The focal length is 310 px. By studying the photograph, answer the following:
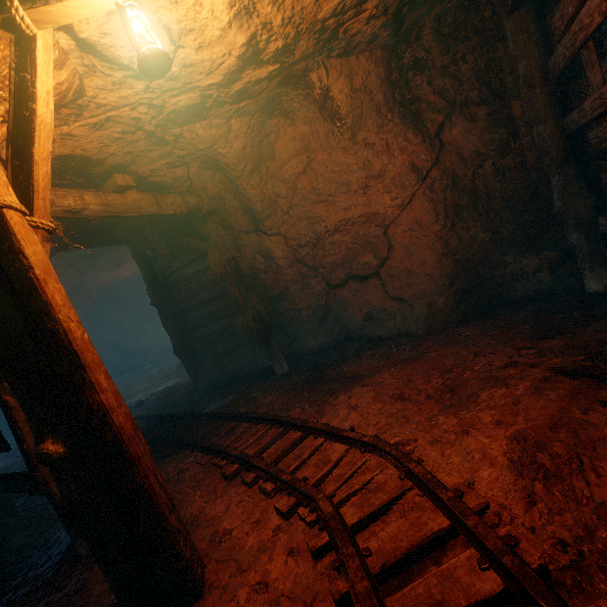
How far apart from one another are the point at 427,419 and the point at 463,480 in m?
0.81

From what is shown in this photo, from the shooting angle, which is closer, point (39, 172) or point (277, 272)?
point (39, 172)

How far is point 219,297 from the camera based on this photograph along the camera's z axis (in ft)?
25.6

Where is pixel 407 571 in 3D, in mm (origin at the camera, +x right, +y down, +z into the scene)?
(639, 1643, 1907)

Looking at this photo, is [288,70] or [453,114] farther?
[453,114]

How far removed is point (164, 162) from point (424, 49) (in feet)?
14.8

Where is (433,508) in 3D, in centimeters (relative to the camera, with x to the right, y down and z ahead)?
(86, 136, 207)

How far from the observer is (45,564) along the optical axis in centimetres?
342

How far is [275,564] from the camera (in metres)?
2.28

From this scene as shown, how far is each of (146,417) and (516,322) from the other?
7.62 meters

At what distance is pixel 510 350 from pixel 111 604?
4.54 meters

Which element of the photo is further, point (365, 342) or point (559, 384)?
point (365, 342)

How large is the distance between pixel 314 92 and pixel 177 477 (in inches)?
232

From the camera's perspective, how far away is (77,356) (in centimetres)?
204

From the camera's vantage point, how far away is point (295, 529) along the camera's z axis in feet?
8.12

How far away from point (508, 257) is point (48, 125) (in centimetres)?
601

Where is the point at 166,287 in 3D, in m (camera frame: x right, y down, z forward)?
(-3.52, -0.41, 8.07)

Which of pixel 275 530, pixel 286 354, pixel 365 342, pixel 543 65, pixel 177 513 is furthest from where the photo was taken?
pixel 286 354

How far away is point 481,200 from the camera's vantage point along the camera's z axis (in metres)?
5.17

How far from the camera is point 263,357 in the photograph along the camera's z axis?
794 cm

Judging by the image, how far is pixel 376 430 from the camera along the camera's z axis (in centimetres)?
318

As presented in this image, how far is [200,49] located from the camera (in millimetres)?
3293

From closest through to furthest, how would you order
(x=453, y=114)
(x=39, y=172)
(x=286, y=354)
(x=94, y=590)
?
1. (x=39, y=172)
2. (x=94, y=590)
3. (x=453, y=114)
4. (x=286, y=354)
